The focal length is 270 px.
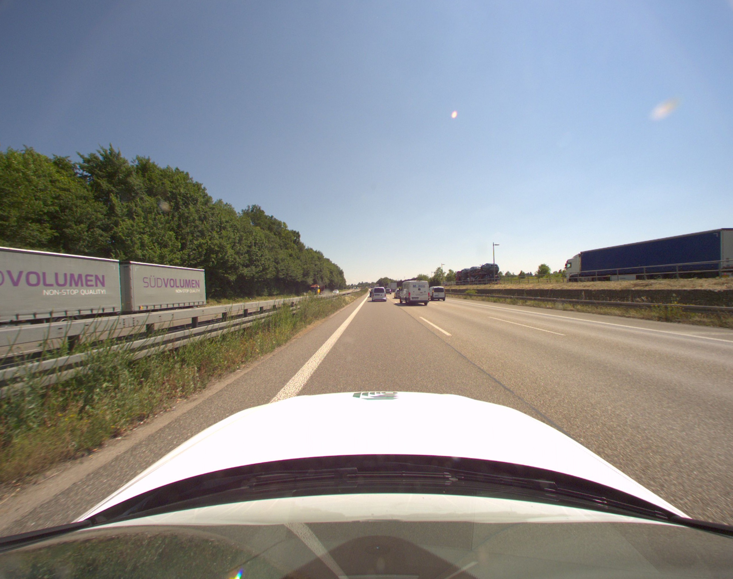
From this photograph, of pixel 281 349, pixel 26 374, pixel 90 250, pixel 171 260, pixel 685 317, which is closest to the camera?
pixel 26 374

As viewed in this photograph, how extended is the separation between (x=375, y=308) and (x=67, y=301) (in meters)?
18.3

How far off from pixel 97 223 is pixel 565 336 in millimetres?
39125

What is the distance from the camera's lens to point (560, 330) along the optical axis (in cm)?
1000

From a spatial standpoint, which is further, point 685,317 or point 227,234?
point 227,234

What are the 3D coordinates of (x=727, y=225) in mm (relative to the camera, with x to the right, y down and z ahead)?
(25792, -4447, 19893)

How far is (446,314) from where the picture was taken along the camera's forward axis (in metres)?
16.3

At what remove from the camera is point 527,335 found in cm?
893

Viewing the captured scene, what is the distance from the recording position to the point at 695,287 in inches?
568

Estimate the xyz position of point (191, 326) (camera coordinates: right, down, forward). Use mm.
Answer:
(-4780, 1004, 7257)

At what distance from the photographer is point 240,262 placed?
157 feet

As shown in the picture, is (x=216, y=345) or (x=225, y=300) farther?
(x=225, y=300)

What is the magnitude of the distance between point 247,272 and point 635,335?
5281cm

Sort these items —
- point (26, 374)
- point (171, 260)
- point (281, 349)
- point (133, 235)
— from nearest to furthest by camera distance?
point (26, 374)
point (281, 349)
point (133, 235)
point (171, 260)

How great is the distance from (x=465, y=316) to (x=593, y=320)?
574 centimetres

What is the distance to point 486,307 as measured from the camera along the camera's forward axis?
2260cm

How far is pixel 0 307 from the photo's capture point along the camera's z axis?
1154cm

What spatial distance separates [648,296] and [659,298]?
68cm

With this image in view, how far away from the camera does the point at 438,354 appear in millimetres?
6525

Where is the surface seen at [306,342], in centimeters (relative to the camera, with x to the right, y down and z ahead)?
(-190, 160, 808)

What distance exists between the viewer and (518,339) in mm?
8189

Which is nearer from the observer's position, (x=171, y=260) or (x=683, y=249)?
(x=683, y=249)

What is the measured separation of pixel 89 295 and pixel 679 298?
32.2 metres
